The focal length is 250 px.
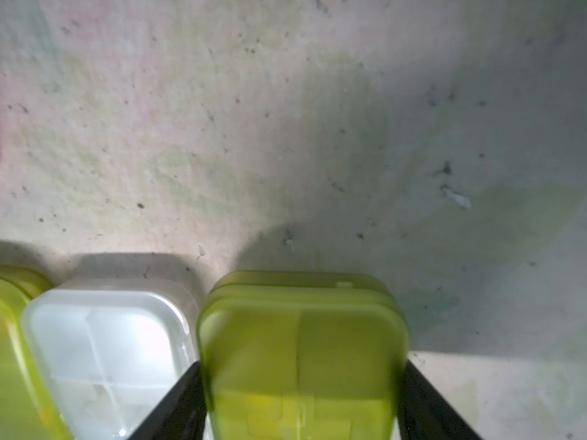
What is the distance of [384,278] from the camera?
3.75 inches

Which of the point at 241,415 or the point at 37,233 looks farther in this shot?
the point at 37,233

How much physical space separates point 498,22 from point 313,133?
0.056 metres

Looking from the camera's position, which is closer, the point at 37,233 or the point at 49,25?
the point at 49,25

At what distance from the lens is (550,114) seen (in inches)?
2.87

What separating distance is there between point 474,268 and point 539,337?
0.039 m

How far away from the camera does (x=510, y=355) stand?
0.098 m

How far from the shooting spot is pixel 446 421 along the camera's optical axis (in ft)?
0.206

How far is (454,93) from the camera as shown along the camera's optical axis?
0.075 metres

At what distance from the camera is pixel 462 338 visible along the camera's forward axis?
9.9 centimetres

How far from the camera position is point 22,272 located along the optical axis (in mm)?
112

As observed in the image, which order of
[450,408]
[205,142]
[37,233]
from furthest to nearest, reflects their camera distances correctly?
[37,233] > [205,142] > [450,408]

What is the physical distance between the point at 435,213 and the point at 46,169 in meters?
0.150

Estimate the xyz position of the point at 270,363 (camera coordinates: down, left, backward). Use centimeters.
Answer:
(4.5, 0.8, -8.2)

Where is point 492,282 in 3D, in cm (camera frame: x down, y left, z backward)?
(2.1, -7.3, -9.0)

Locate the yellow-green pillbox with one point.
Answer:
(301,355)

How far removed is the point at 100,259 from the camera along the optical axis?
111 millimetres

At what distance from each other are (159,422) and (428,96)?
115 mm
